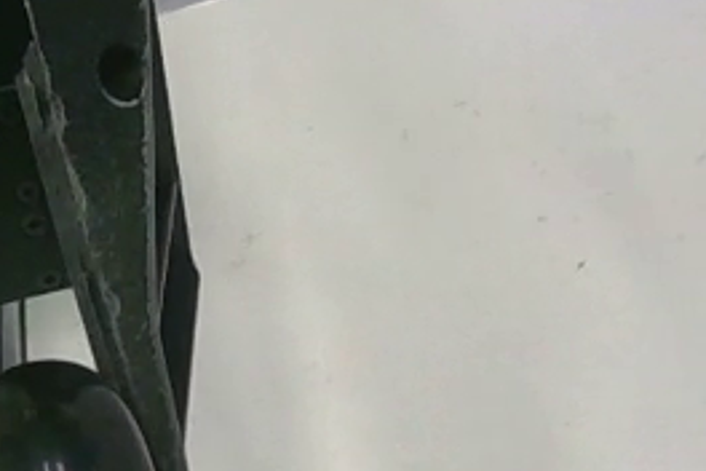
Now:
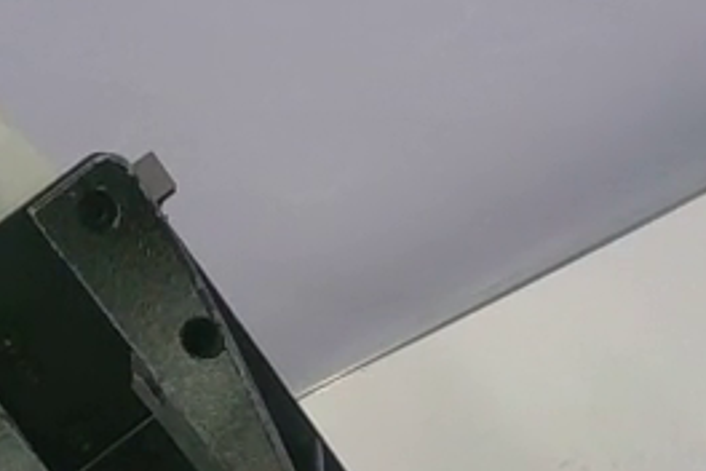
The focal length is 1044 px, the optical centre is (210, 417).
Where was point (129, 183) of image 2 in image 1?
moved
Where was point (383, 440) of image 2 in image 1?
[287, 53]
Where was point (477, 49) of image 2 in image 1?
out of view
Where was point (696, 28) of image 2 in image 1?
out of view
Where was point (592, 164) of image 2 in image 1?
out of view
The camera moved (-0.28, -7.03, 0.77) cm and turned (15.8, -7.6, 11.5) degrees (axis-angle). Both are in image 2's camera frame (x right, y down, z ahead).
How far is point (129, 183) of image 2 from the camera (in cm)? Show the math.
In image 1: it moved, so can't triangulate
Depth by eye ≈ 20.1 cm
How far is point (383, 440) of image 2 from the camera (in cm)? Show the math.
In image 1: (287, 53)
Lens distortion: small
Corrected for the turn = (287, 53) rotated by (-15.8, 7.6, -11.5) degrees = (376, 329)
Parallax in y = 329 - 440 = -111 px
Pixels from centre = 329 - 417 = -88 px
Depth = (focal length * move down - pixels from centre * move ahead) / parallax = (1044 * (-7.03) - (-88) * 0.77) / (-111) = (-7339.32 - (-67.76)) / (-111) = -7271.56 / (-111) = 65.5 cm
